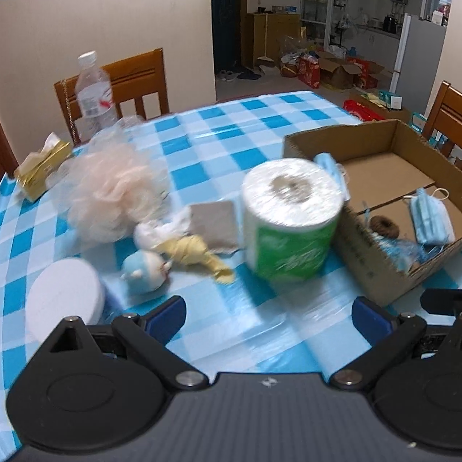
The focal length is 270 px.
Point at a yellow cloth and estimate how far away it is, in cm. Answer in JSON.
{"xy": [196, 253], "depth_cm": 29.2}
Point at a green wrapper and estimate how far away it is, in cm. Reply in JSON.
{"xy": [292, 217], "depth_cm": 23.0}
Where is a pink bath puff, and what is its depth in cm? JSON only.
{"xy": [110, 188], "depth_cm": 26.6}
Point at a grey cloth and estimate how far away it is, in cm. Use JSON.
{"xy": [214, 220], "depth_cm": 33.6}
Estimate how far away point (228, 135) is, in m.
0.510
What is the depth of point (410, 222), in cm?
34.9
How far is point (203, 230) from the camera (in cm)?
32.4
